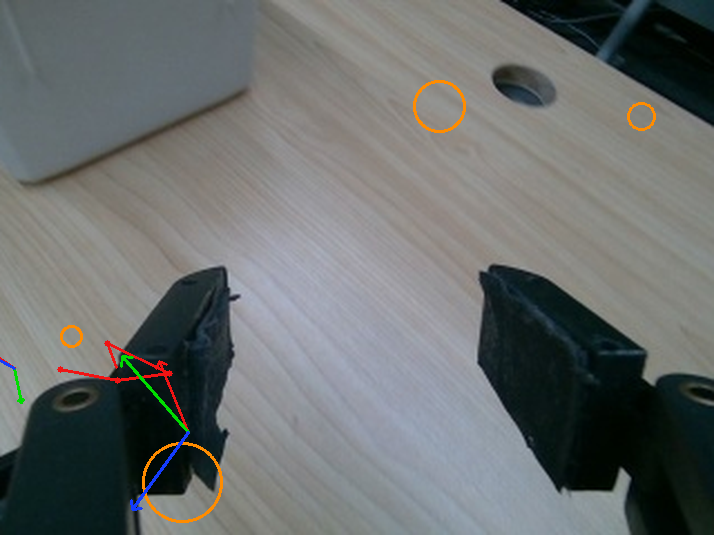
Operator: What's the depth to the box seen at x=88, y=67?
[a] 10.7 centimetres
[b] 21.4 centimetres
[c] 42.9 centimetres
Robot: b
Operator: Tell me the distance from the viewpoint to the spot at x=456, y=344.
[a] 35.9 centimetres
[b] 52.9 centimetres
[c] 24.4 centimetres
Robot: c
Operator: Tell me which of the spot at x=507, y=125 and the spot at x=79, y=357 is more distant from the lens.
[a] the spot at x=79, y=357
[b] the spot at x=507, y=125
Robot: b
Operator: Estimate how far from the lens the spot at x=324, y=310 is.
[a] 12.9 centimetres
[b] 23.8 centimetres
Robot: b
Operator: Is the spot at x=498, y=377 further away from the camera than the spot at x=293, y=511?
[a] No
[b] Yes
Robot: a
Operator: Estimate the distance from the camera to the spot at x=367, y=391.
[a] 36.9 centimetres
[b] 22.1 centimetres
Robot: b
